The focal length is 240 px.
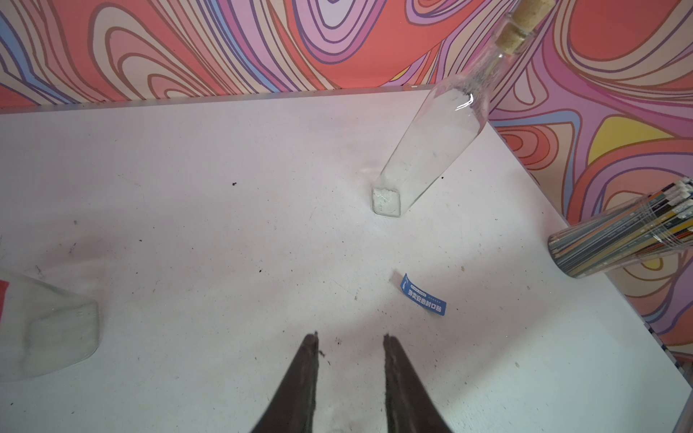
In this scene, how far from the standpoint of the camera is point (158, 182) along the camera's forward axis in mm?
316

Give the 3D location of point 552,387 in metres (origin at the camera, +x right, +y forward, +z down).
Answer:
(0.287, 0.339, 0.229)

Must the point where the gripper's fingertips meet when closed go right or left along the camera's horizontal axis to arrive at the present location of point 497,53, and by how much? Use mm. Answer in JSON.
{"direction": "right", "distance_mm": 125}

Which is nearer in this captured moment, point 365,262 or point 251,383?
point 251,383

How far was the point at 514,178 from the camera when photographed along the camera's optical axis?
0.535m

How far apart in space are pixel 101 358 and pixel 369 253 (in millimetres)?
301

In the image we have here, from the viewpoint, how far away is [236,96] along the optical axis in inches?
17.22

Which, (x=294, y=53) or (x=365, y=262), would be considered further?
(x=294, y=53)

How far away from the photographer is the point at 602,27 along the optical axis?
463mm

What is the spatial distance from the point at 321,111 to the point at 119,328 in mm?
403

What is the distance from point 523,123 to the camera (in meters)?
0.619

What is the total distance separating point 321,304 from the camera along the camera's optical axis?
1.001ft

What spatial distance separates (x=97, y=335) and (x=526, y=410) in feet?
1.624

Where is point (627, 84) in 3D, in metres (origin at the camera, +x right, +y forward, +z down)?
(0.521, 0.451, -0.223)

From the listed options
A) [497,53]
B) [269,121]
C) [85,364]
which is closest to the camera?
[497,53]

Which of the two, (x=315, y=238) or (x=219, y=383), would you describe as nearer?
(x=219, y=383)

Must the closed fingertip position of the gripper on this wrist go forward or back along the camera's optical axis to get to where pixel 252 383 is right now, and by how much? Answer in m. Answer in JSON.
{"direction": "forward", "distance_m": 0.155}

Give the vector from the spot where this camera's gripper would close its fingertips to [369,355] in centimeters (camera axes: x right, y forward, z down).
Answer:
(2.6, 19.7, 11.1)

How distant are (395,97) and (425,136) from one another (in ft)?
1.062

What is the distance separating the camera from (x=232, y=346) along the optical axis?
0.260 meters

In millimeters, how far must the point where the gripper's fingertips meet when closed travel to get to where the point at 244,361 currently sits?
218

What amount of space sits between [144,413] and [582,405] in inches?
20.97

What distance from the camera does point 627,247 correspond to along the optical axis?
365mm

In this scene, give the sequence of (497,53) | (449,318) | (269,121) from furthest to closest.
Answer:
(269,121), (449,318), (497,53)

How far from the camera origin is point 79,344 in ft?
0.741

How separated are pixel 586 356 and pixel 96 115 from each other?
0.792 meters

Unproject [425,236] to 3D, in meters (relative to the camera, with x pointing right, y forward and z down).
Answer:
(0.127, 0.397, 0.036)
